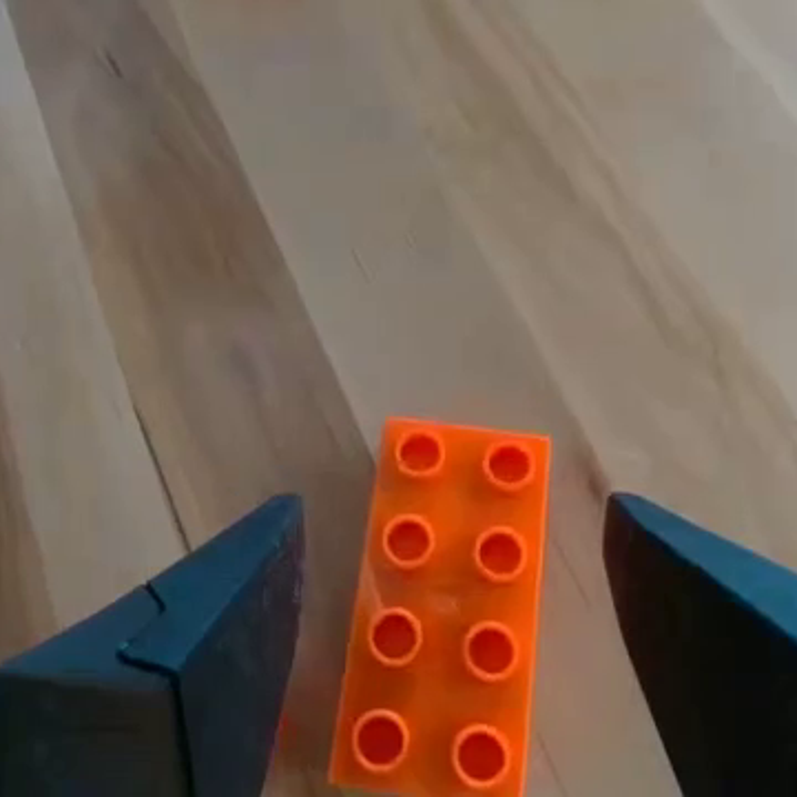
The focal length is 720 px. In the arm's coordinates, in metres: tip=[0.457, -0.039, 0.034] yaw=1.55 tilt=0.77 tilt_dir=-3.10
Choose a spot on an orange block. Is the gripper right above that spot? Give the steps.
Orange block: pixel (446, 609)
Where the gripper would land: (463, 545)
Offset right in the image: about -0.004 m
Offset up in the image: about -0.011 m
Image right, in the arm's axes = (cos(yaw), sin(yaw)) = (cos(1.55), sin(1.55)) = (0.021, 1.000)
Image up, in the arm's axes = (-sin(yaw), cos(yaw)) = (-1.000, 0.021)
Move = offset right * image right + offset up * image up = -0.004 * (0.021, 1.000) + (-0.011) * (-1.000, 0.021) = (0.011, -0.004) m
New position = tip + move = (0.457, -0.039) + (0.011, -0.004) = (0.468, -0.043) m
Length of the move = sqrt(0.011^2 + (-0.004)^2) = 0.012 m
Lined up (within 0.02 m)? 0.012 < 0.02, so yes
